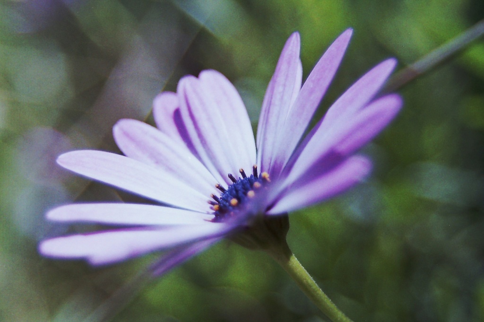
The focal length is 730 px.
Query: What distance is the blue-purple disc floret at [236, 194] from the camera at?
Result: It's about 128mm away.
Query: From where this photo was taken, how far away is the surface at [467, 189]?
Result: That's 168mm.
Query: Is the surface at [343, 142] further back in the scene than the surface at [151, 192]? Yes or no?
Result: no
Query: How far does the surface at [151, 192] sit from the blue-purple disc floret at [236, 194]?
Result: Estimated: 17mm.
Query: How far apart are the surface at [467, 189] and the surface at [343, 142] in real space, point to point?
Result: They're about 88mm apart.
